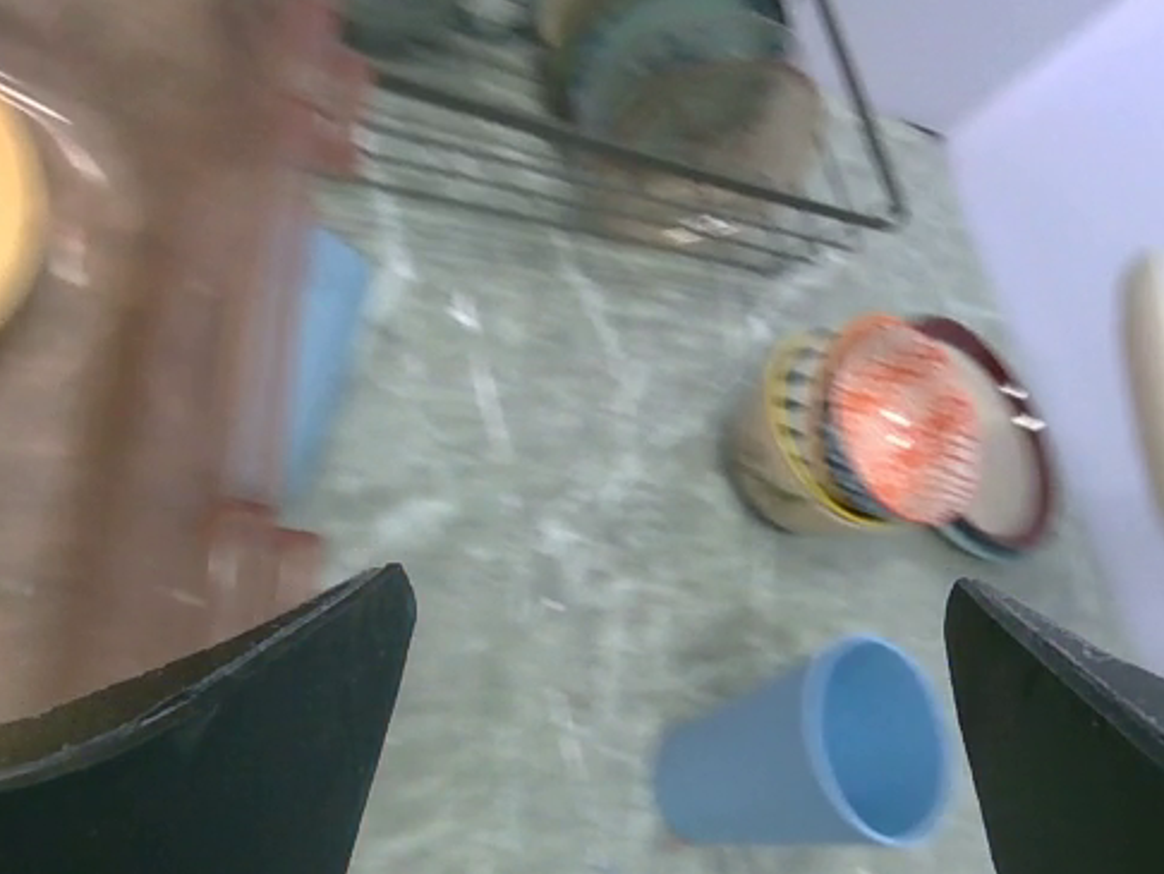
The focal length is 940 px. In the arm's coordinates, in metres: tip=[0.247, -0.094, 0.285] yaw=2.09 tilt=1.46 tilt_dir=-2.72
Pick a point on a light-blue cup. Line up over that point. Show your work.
Light-blue cup: at (770, 786)
Spot straight below the gripper: (195, 830)
Offset right in the image ≈ 0.191 m
Offset up in the image ≈ 0.030 m
Image right, in the arm's axes = (cos(yaw), sin(yaw)) = (cos(2.09), sin(2.09)) = (-0.496, 0.868)
Image up, in the arm's axes = (-sin(yaw), cos(yaw)) = (-0.868, -0.496)
Move = offset right × image right + offset up × image up = 0.191 × (-0.496, 0.868) + 0.030 × (-0.868, -0.496) = (-0.121, 0.151) m
Target = tip + move = (0.247, -0.094) + (-0.121, 0.151) = (0.126, 0.057) m
Distance to move = √((-0.121)² + 0.151²) = 0.193 m
Lined up to begin with (within 0.02 m)? 0.193 ≥ 0.02, so no
